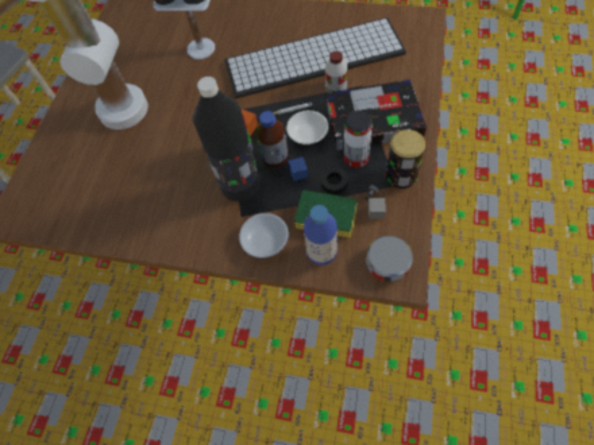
camera depth of the box @ (384, 108)	109.5 cm
the sponge @ (335, 206) depth from viewpoint	99.3 cm
measured depth of the bottle @ (335, 72)	110.3 cm
closer: pixel (315, 260) or pixel (347, 320)	pixel (315, 260)
the bottle @ (335, 72) to the sponge @ (335, 206) dist	32.6 cm
depth to pixel (164, 359)	177.6 cm
